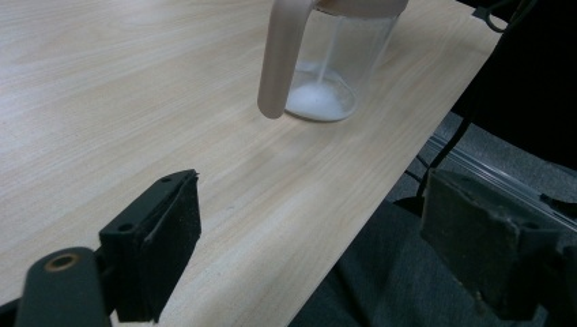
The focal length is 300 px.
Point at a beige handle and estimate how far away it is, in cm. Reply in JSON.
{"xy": [283, 23], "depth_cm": 13.6}
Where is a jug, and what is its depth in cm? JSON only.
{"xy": [321, 57], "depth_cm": 17.3}
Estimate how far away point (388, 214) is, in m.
0.311
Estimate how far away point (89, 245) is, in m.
0.129
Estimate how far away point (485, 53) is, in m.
0.338
